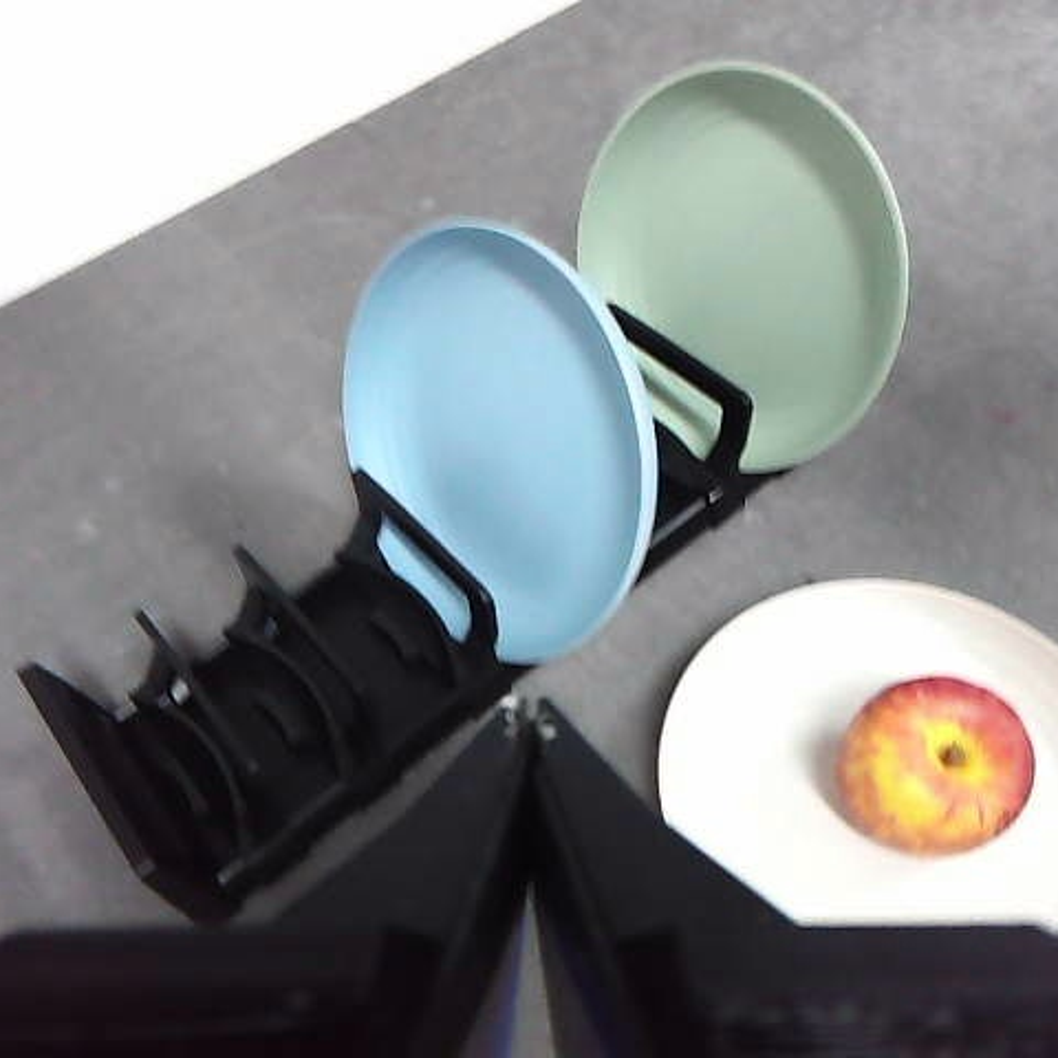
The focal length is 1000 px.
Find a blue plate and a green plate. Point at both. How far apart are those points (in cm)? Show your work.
Blue plate: pixel (499, 413), depth: about 47.0 cm
Green plate: pixel (739, 210), depth: about 51.0 cm
Difference in the image plane: about 16.2 cm
Depth difference = 51.0 - 47.0 = 4.0 cm
Straight-line distance = sqrt(difference in the image plane^2 + depth difference^2) = sqrt(16.2^2 + 4.0^2) = 16.7 cm
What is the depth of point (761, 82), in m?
0.467
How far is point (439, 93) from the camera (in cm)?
81.9
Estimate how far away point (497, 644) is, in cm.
47.1
